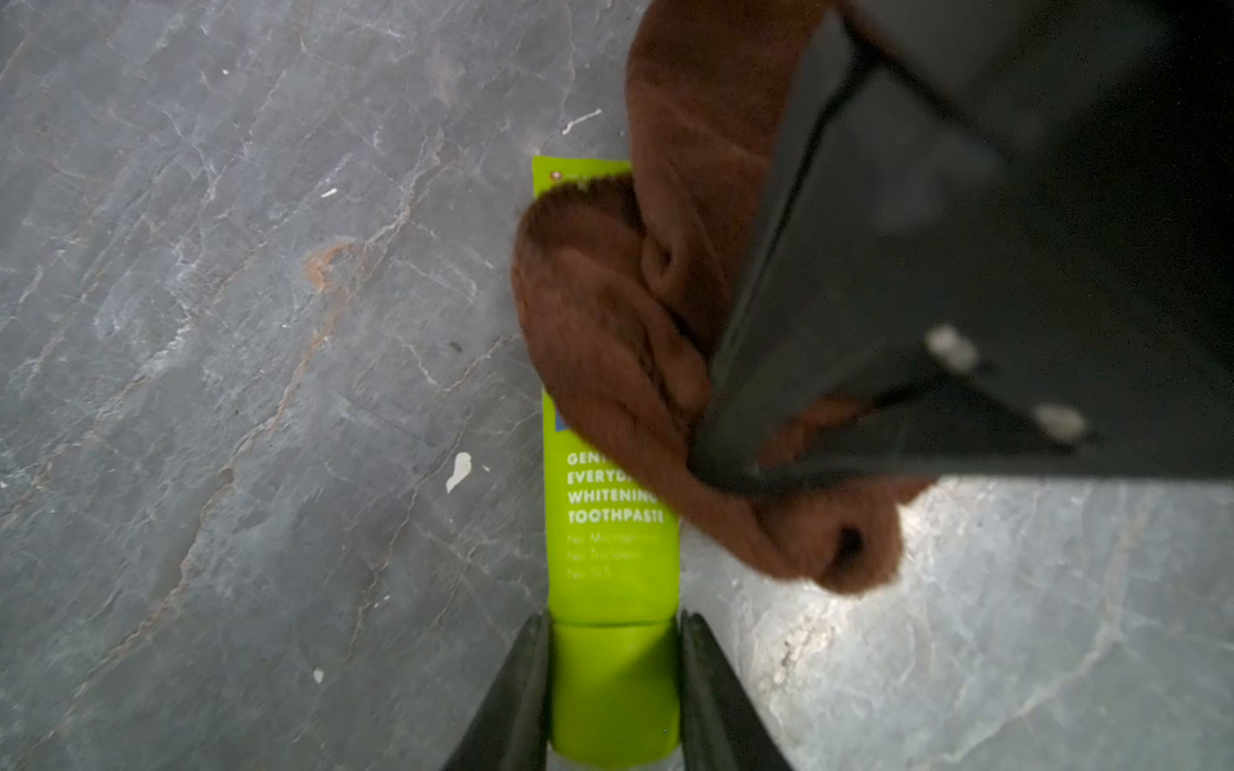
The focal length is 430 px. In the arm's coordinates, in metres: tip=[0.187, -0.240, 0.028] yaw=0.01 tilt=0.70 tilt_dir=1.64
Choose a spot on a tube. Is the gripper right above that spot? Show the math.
Tube: pixel (604, 567)
Where the gripper would land: (613, 633)
Offset right in the picture ~ -0.001 m
Offset up in the picture ~ 0.015 m
Picture right, in the arm's axes = (cos(yaw), sin(yaw)) = (cos(0.01), sin(0.01)) = (1.000, 0.010)
Picture up, in the arm's axes = (-sin(yaw), cos(yaw)) = (-0.010, 1.000)
Move = offset right * picture right + offset up * picture up = -0.001 * (1.000, 0.010) + 0.015 * (-0.010, 1.000) = (-0.001, 0.015) m
New position = tip + move = (0.187, -0.240) + (-0.001, 0.015) = (0.186, -0.225) m
Distance to move = sqrt((-0.001)**2 + 0.015**2) = 0.015 m
Lined up (within 0.02 m)? 0.015 < 0.02, so yes
